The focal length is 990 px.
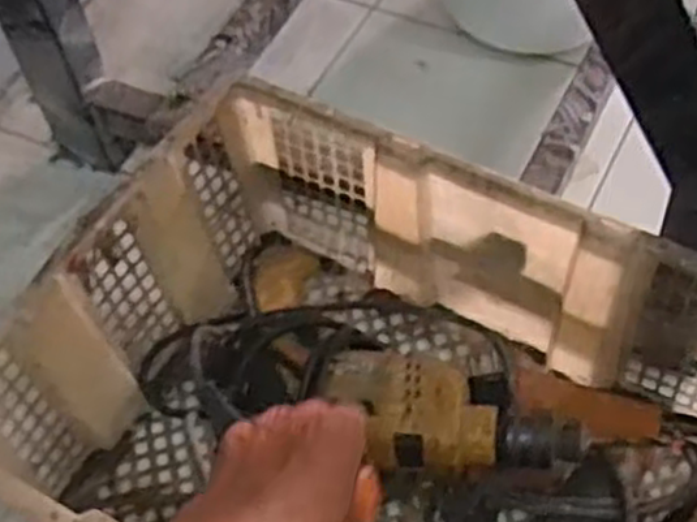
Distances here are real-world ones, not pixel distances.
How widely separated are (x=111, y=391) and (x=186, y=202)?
0.15 meters

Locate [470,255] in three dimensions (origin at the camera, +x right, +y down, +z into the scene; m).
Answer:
(0.094, -0.003, 0.752)

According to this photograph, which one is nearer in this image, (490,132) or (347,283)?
(347,283)

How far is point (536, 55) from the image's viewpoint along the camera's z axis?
98.3 centimetres

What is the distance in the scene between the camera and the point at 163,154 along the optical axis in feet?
2.35

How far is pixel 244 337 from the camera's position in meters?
0.73

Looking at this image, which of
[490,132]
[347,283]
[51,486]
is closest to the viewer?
[51,486]

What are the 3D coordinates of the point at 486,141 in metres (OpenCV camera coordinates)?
(0.129, -0.110, 0.924)

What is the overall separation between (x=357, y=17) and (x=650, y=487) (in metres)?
0.57

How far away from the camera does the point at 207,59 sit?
0.84 metres

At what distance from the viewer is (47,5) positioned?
0.79m

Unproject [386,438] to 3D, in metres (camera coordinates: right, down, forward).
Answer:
(0.026, 0.120, 0.663)

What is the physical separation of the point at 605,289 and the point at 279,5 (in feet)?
1.29

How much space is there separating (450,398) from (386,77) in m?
0.42

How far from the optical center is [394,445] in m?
0.66

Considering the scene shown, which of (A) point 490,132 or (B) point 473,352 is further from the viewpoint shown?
(A) point 490,132

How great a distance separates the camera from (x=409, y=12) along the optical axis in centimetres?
103.6

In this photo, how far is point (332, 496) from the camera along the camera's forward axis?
0.49 metres

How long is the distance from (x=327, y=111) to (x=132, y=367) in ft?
0.81

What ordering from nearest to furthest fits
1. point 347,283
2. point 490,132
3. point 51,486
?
point 51,486 < point 347,283 < point 490,132

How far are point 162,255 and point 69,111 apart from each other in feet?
0.69

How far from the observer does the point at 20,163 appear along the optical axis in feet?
3.08
